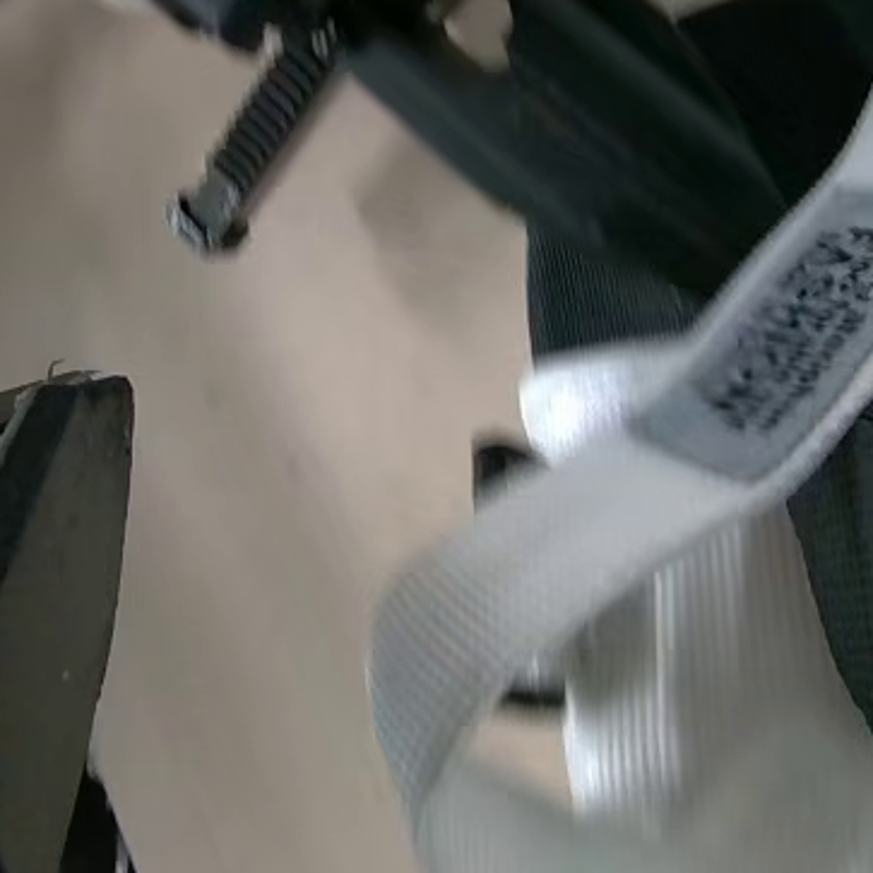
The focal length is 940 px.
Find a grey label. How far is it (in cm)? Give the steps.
Location: (751, 398)
Edge pixels: (775, 280), (864, 357)
Apparent size = √((864 - 775)² + (357 - 280)²) = 118 px
True size ≈ 1.1 cm
Distance = focal length · true size / apparent size = 940 · 1.1 / 118 = 8.8 cm
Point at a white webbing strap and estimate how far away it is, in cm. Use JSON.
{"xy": [811, 328], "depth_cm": 8.5}
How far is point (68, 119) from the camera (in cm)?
23.6
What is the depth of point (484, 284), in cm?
16.9
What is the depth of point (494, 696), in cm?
7.8
